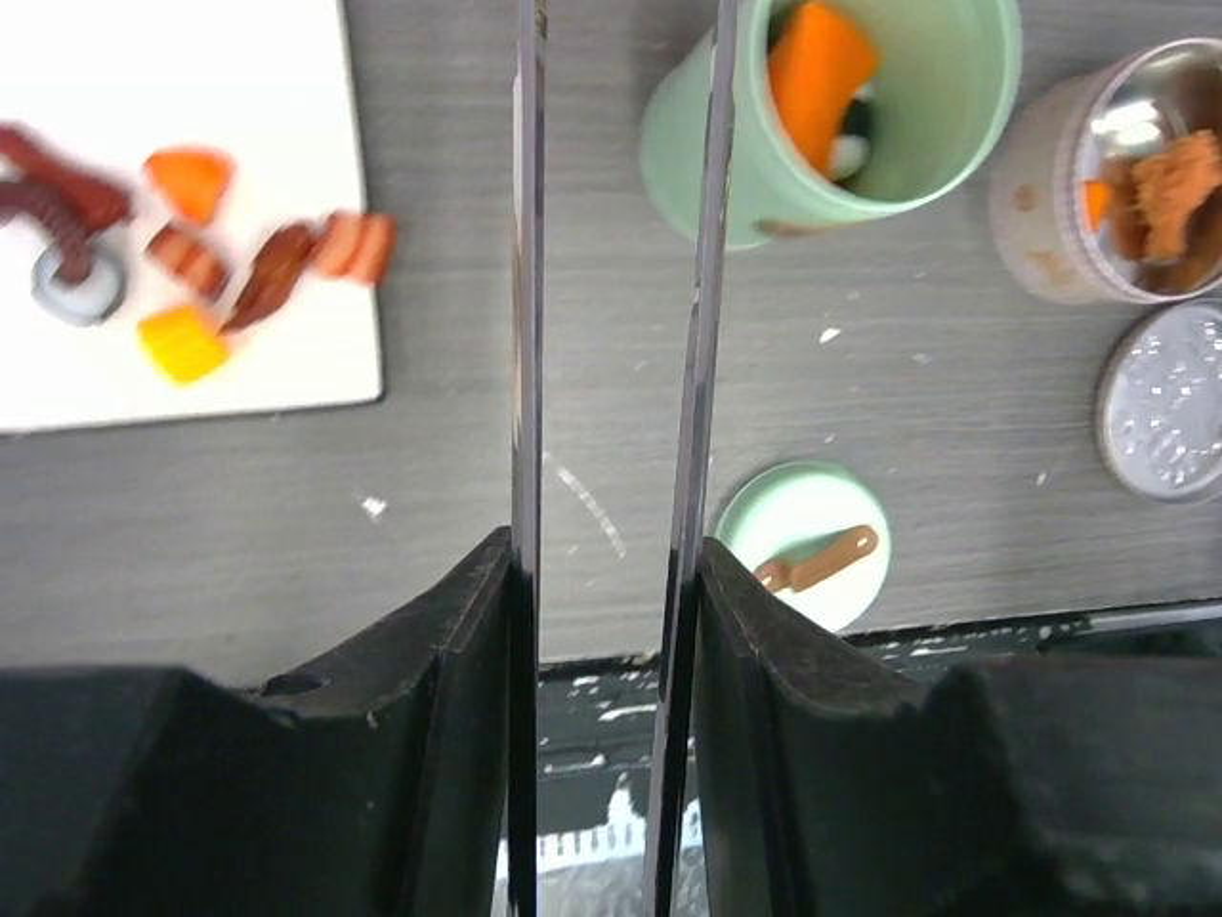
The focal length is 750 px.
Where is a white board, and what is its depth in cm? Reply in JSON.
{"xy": [111, 81], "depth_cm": 33.7}
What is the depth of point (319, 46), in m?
0.35
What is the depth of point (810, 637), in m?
0.09
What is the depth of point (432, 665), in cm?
8.0
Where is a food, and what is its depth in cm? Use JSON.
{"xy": [180, 339], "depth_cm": 33.6}
